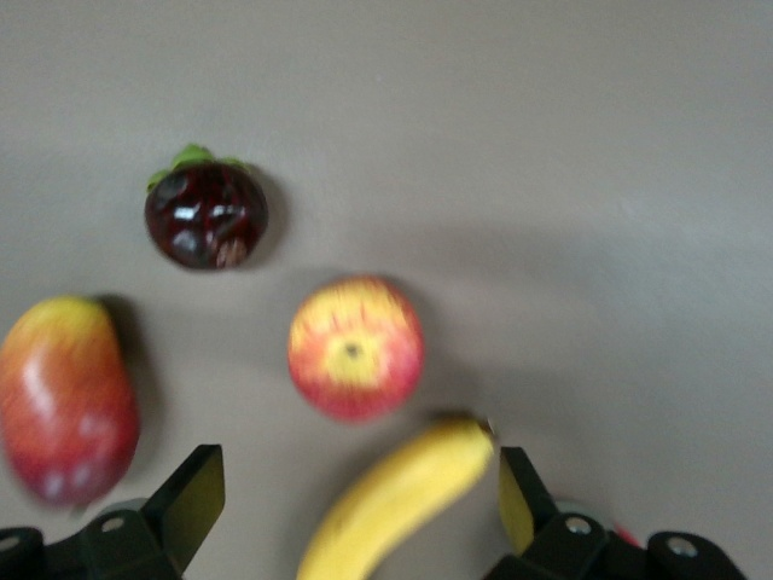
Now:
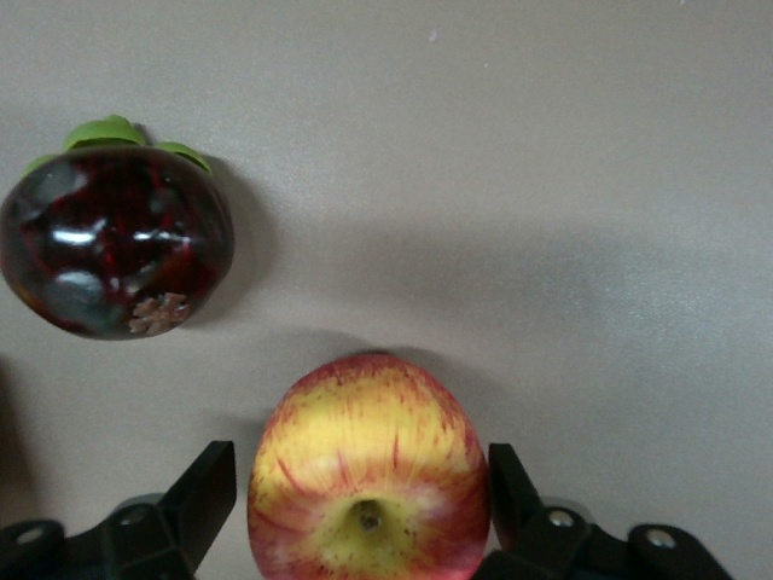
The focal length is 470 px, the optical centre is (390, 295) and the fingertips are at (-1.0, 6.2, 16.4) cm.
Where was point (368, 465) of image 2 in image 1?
[349, 319]
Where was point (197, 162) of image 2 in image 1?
[243, 168]
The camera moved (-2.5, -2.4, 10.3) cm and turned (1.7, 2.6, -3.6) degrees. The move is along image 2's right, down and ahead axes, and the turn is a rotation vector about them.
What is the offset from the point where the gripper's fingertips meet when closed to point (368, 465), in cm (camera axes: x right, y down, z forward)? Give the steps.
In image 1: (349, 319)
Lens distortion: small
Without the rotation = (349, 319) rotated by (-1.7, -2.6, 3.6) degrees = (325, 330)
Parallax in y = 330 − 465 = -135 px
Pixels from centre = 330 − 295 = 35 px
Depth = (focal length × move down − pixels from centre × move ahead) ÷ parallax = (470 × (-2.4) − 35 × 10.3) ÷ (-135) = (-1128 − 360.5) ÷ (-135) = -1488.5 ÷ (-135) = 11.0 cm
Right of the camera = (x − centre x) × depth ÷ focal length = (368 − 390) × 11.0 ÷ 470 = -0.5 cm
Down from the camera = (y − centre y) × depth ÷ focal length = (465 − 295) × 11.0 ÷ 470 = 4.0 cm
Offset = (right, down, depth) − fingertips = (-0.5, 4.0, 11.0) − (-1.0, 6.2, 16.4) = (0.5, -2.2, -5.4) cm
Between the fingers? no
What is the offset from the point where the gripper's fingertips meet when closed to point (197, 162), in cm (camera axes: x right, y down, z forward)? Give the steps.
In image 1: (243, 168)
Lens distortion: small, but there's too little parallax to triangulate reliably
Depth by eye ≈ 15.2 cm
Right of the camera = (x − centre x) × depth ÷ focal length = (197 − 390) × 15.2 ÷ 470 = -6.2 cm
Down from the camera = (y − centre y) × depth ÷ focal length = (162 − 295) × 15.2 ÷ 470 = -4.3 cm
Offset = (right, down, depth) − fingertips = (-6.2, -4.3, 15.2) − (-1.0, 6.2, 16.4) = (-5.2, -10.5, -1.2) cm
Between the fingers? no
